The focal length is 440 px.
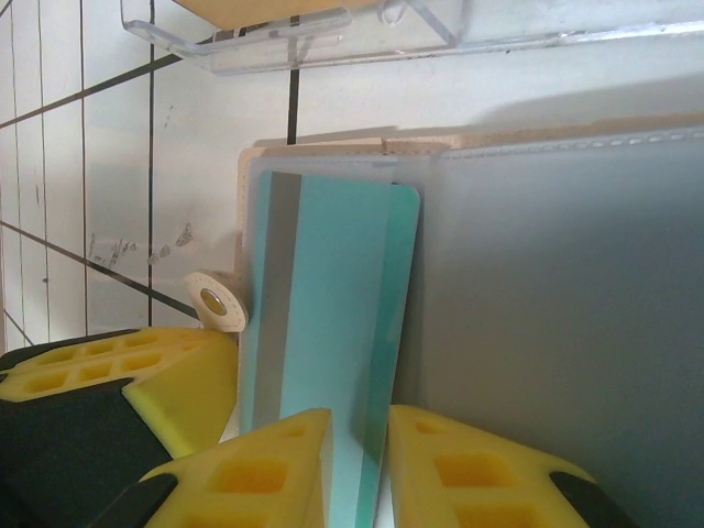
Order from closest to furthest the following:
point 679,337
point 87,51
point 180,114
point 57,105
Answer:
point 679,337 → point 180,114 → point 87,51 → point 57,105

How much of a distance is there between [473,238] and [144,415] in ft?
0.303

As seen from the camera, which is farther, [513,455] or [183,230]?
[183,230]

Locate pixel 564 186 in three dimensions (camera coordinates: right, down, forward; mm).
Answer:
(36, -14, 73)

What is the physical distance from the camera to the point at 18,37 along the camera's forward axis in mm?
362

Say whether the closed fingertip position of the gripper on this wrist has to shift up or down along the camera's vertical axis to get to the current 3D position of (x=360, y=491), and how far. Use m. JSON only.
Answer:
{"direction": "down", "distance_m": 0.017}

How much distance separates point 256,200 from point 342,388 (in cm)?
5.5

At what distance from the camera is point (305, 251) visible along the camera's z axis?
10.6 cm

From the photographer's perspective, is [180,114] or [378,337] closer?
[378,337]

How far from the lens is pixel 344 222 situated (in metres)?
0.097

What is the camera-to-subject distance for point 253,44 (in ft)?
0.436

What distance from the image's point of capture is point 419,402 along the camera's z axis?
96 mm

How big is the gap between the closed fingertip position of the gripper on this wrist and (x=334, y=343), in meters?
0.020

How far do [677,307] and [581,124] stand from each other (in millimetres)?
33

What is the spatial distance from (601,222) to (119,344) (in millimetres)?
137

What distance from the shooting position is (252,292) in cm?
12.2

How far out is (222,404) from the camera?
131 mm

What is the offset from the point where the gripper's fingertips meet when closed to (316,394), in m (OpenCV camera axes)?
(-0.011, -0.003, 0.014)

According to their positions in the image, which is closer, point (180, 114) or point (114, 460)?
point (114, 460)

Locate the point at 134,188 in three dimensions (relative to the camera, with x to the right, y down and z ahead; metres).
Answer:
(-0.104, -0.038, 0.207)

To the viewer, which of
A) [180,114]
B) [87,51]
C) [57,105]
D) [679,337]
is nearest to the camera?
[679,337]

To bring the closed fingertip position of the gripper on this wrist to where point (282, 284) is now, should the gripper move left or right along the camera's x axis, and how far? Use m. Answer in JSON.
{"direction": "left", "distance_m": 0.020}

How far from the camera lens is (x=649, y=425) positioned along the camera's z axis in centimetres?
6.6

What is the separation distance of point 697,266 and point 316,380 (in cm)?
7.9

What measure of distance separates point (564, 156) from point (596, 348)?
0.032m

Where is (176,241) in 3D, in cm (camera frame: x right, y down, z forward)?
(-7.3, -1.1, 18.0)

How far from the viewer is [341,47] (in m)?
0.108
